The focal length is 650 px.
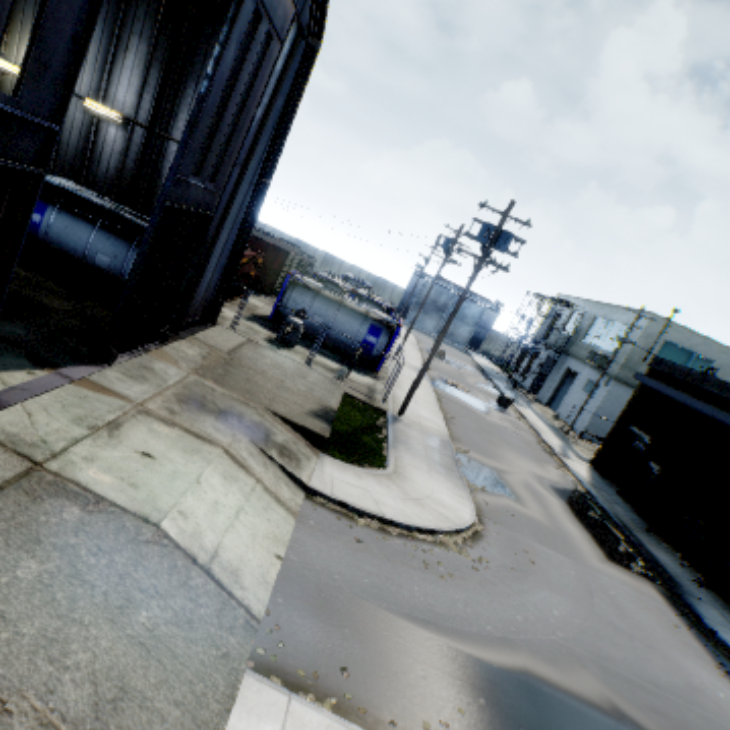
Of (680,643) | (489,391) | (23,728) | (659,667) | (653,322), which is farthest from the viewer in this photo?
(489,391)

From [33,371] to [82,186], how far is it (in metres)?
14.5

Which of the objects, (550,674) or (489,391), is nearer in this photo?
(550,674)

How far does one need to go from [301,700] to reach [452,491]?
13.7 metres

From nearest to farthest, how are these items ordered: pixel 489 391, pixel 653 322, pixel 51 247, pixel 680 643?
pixel 680 643, pixel 51 247, pixel 653 322, pixel 489 391

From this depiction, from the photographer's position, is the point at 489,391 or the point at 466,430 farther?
the point at 489,391

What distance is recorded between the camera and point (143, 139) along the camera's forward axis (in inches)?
953

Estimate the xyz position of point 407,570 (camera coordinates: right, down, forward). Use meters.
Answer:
(0.87, 4.70, 15.02)

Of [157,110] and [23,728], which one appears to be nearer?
[23,728]

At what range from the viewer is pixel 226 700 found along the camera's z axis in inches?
317

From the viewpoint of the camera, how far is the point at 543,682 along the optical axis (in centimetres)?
1328

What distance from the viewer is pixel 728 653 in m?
20.3

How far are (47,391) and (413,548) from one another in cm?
947

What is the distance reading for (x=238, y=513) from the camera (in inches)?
499

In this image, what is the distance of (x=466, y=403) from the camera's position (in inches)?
1685

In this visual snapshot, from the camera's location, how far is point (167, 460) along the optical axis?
1255 cm

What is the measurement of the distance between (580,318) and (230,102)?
161ft

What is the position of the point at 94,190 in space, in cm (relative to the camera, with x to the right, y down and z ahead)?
(-1100, -706, 2513)

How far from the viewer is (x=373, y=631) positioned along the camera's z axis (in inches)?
466

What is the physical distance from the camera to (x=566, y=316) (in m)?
63.7

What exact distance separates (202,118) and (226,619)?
11.3 meters

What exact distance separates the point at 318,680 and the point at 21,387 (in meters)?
7.99

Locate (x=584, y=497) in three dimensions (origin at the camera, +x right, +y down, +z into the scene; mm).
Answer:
(9931, 6241, 32195)
